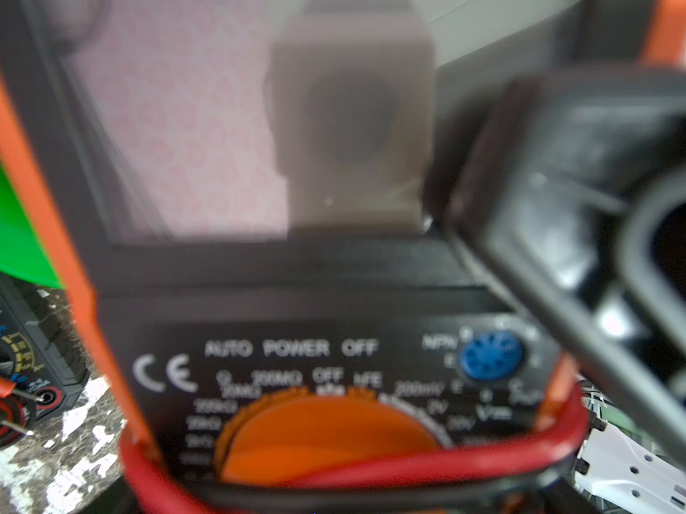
Input: Need depth of the spot at (12, 495) from the camera.
a: 93 millimetres
b: 191 millimetres
c: 391 millimetres
d: 803 millimetres
Output: b: 191 millimetres
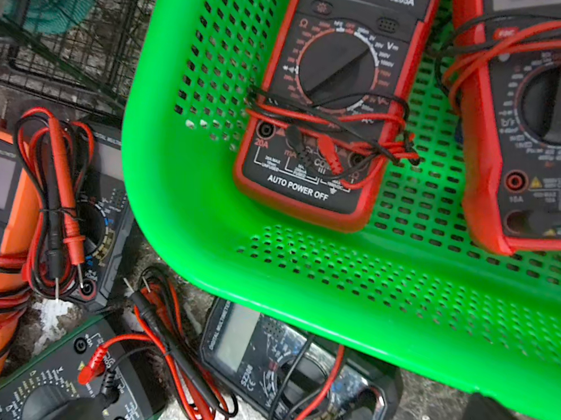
Input: Need depth of the spot at (157, 83) from the camera.
a: 100 millimetres
b: 55 millimetres
c: 179 millimetres
Output: c: 179 millimetres
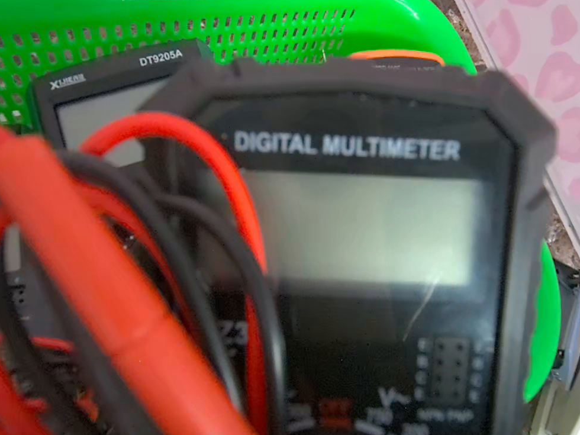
Input: Need depth of the spot at (518, 230) from the camera.
a: 63 millimetres
b: 32 millimetres
c: 16 millimetres
Output: a: 63 millimetres
